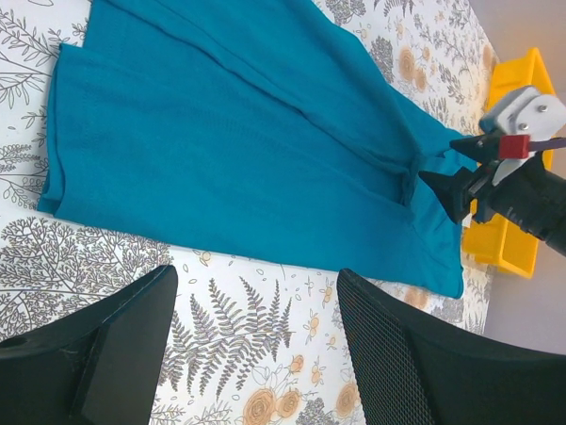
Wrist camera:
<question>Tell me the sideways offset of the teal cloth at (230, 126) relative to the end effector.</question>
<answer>left by 20 mm</answer>
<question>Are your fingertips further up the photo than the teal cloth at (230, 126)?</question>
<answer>no</answer>
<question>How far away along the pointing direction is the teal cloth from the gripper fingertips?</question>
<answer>156 mm</answer>
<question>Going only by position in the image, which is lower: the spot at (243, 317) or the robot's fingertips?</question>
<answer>the spot at (243, 317)</answer>
